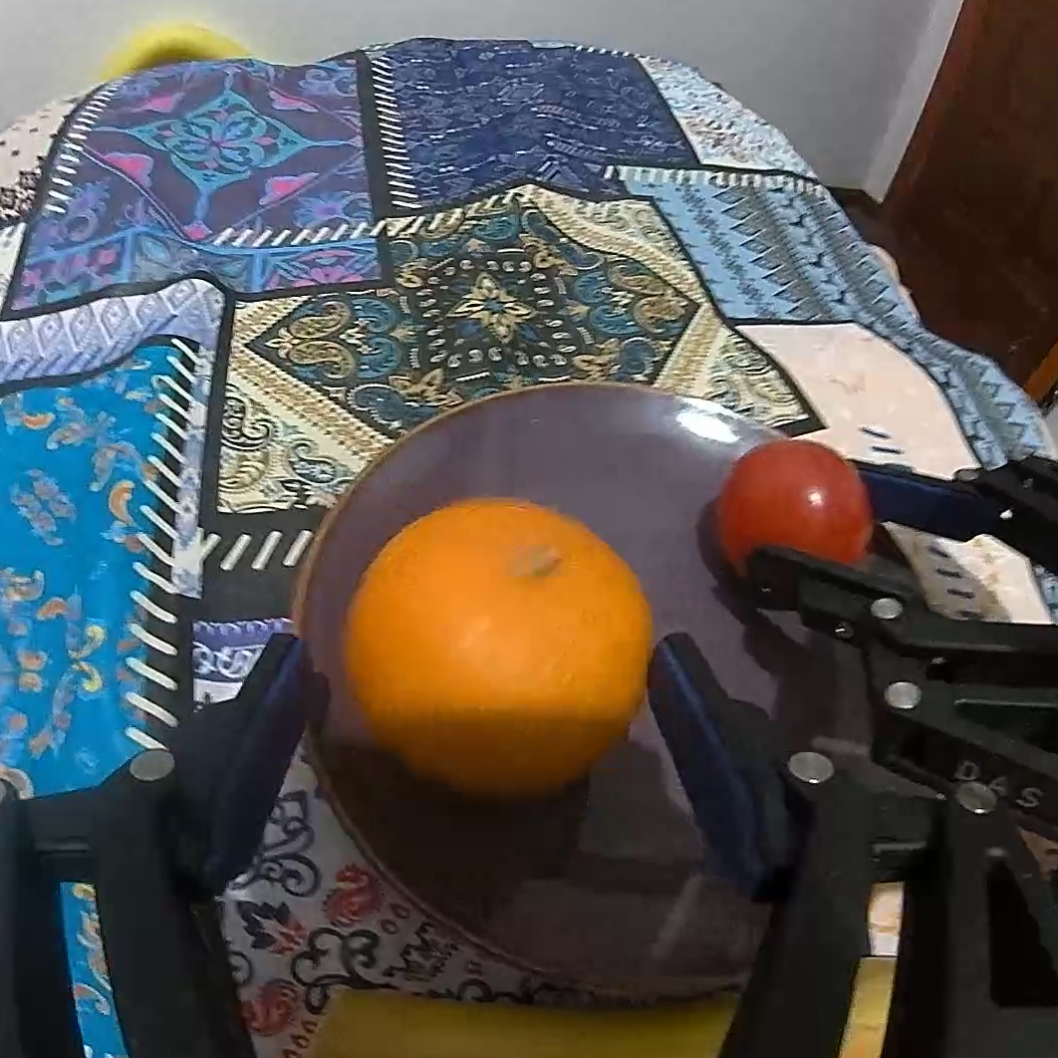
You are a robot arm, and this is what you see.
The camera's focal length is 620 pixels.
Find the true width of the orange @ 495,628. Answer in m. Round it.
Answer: Around 0.06 m across.
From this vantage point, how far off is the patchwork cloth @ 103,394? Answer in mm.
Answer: About 202 mm.
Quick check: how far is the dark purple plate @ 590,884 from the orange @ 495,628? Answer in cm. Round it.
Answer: Around 7 cm.
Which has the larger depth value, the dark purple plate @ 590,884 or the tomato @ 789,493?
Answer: I'd go with the tomato.
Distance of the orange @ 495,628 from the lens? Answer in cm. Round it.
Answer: I'd say 10 cm.
